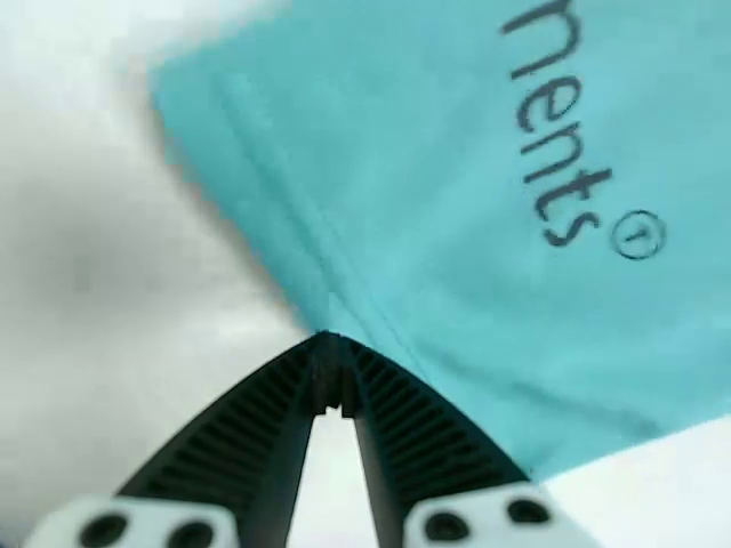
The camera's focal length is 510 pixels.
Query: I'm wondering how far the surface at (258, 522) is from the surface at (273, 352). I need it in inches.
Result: 2.9
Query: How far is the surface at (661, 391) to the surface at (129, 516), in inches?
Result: 6.5
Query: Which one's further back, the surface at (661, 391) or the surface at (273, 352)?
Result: surface at (661, 391)
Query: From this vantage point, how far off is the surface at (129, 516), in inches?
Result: 2.9
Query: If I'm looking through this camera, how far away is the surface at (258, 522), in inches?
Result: 3.1
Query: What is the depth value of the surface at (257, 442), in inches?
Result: 3.6
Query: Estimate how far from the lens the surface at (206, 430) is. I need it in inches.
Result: 3.7
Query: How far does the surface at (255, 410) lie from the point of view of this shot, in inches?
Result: 4.0
